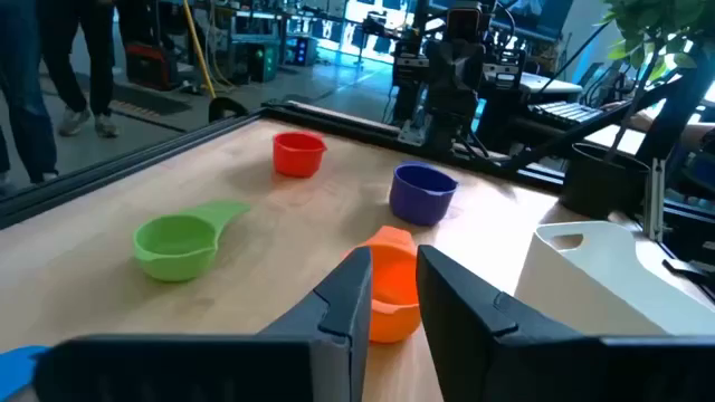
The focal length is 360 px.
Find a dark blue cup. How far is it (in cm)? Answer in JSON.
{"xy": [428, 206], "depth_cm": 44.7}
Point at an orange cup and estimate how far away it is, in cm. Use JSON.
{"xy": [396, 318], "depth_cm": 25.8}
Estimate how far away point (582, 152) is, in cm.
58.4
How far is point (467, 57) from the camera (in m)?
0.495
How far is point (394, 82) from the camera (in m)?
0.563
